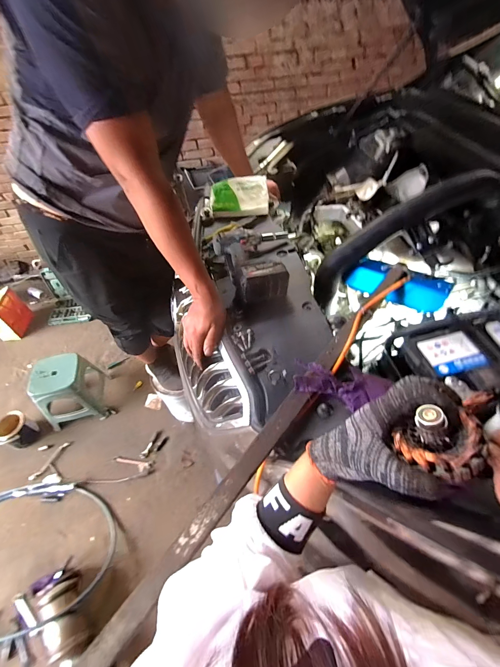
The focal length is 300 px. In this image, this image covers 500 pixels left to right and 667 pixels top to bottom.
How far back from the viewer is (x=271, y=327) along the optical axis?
0.64m

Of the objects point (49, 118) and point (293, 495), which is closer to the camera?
point (293, 495)

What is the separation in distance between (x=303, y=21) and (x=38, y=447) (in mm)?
2914

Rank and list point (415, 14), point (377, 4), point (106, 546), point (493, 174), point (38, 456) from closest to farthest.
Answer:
point (493, 174) → point (415, 14) → point (106, 546) → point (38, 456) → point (377, 4)

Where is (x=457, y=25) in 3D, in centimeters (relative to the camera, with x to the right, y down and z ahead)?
(72.4, -107.7, 103.0)

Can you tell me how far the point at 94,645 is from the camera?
0.36 meters

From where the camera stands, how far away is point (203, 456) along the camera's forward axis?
153.8 cm

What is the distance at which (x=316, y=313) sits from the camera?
2.183 ft

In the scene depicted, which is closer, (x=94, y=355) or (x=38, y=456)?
(x=38, y=456)

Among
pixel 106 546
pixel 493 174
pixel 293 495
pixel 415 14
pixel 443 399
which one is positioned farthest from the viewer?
pixel 106 546

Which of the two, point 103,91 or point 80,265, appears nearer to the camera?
point 103,91

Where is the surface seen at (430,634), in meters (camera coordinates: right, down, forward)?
(0.161, 0.268, 0.263)

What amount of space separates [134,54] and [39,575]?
1.83m

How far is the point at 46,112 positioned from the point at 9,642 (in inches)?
69.69

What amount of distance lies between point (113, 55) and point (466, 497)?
31.84 inches

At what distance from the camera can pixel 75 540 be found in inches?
52.62

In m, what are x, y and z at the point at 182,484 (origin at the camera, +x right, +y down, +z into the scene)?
(-0.340, 0.760, 1.484)

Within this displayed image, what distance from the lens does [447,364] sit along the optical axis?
544 mm

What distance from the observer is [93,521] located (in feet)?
4.54

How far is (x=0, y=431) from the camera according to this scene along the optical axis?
1.55m

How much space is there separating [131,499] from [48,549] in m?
0.38

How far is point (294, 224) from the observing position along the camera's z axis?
1336mm

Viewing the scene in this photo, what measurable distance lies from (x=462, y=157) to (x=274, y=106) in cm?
162.8
